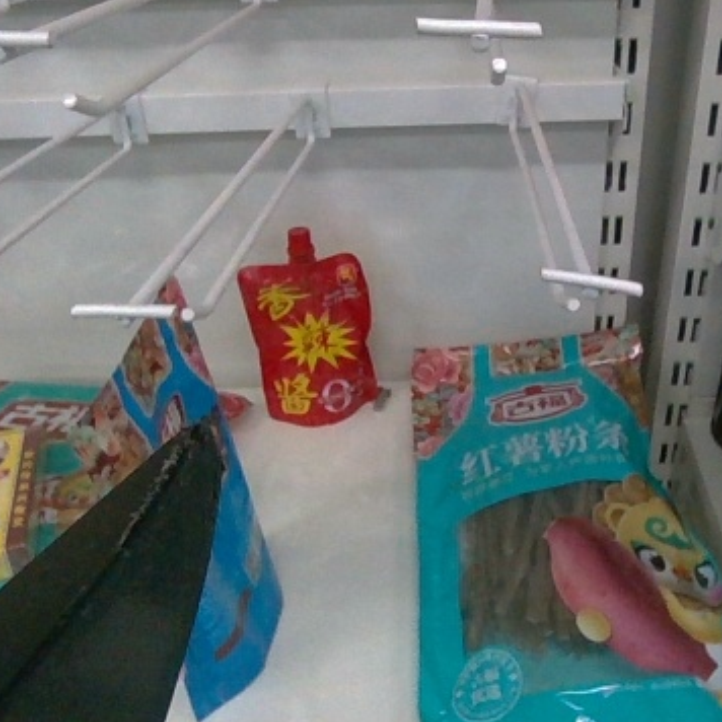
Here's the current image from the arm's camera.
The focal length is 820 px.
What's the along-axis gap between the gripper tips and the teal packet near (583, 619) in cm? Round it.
22
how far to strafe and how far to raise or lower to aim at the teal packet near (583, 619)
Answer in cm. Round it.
right 5 and down 33
